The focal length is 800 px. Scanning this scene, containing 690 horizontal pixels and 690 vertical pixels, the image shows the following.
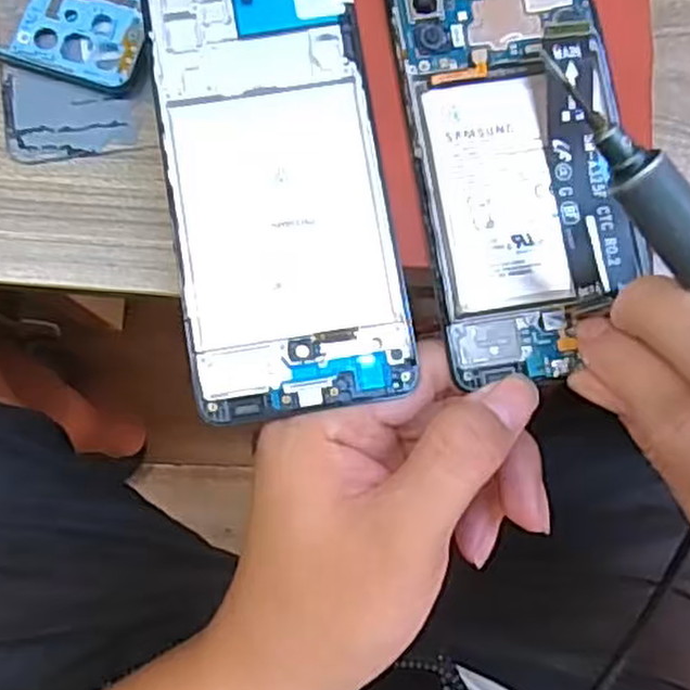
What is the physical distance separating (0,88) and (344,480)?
0.20 metres

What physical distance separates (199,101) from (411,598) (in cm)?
17.2

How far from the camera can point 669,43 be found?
32.3cm

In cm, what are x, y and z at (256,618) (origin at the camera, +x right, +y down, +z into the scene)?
(-2.8, 8.7, 25.8)

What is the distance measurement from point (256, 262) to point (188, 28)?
8.3 centimetres

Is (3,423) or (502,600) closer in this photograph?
(502,600)

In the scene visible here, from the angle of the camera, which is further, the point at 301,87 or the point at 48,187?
the point at 48,187

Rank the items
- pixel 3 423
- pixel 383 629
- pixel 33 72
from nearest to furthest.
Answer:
pixel 383 629 < pixel 33 72 < pixel 3 423

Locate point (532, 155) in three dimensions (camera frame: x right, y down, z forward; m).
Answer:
(0.061, -0.062, 0.264)

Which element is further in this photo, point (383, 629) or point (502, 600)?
point (502, 600)

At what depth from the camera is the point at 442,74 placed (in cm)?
26.7

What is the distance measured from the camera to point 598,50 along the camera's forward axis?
0.889 feet

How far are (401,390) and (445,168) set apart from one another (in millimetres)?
74

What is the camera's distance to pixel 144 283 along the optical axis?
0.969 feet

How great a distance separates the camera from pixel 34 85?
29.8 centimetres

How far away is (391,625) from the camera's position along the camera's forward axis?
24.5cm

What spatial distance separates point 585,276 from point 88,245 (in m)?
0.18

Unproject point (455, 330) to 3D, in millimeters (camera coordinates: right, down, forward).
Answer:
(35, -5, 260)

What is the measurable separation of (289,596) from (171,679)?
0.201 ft

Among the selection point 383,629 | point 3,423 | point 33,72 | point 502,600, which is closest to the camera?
point 383,629

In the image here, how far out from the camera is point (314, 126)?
0.865 ft

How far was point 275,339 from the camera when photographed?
25.7cm

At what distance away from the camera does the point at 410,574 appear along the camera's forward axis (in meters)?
0.24
